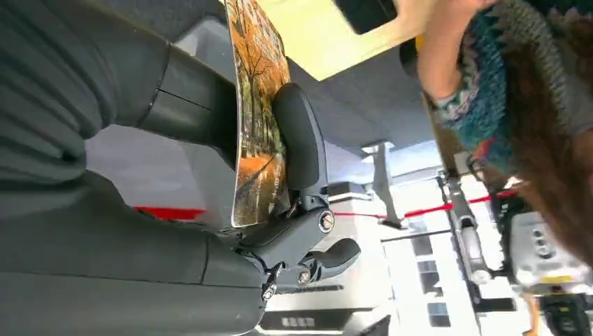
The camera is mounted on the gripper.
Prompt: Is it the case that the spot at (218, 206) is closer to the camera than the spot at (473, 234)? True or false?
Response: True.

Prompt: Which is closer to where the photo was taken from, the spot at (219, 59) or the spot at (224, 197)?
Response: The spot at (224, 197).

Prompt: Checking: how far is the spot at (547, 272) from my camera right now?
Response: 143 cm.

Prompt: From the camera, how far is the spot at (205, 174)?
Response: 128 cm.

